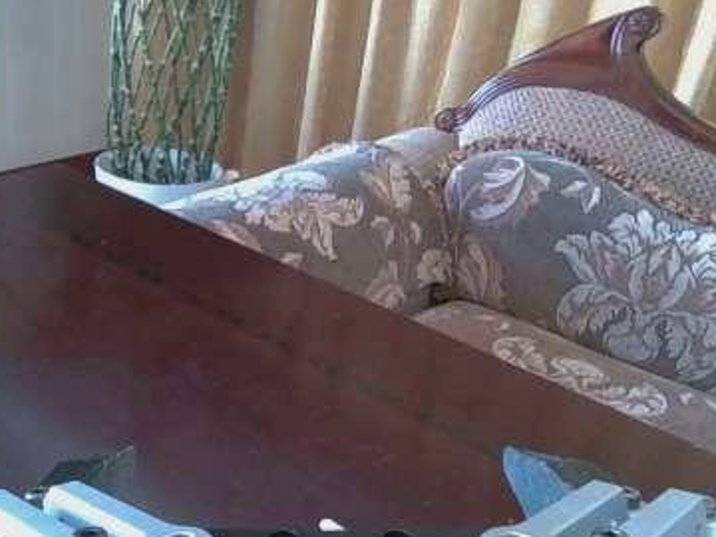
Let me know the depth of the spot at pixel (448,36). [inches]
89in
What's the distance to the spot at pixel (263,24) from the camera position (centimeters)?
248cm
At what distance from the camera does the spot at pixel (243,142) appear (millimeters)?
2673mm
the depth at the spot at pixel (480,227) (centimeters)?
133cm
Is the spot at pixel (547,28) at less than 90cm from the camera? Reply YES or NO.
NO
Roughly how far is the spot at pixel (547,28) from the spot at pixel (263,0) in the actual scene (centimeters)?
90cm
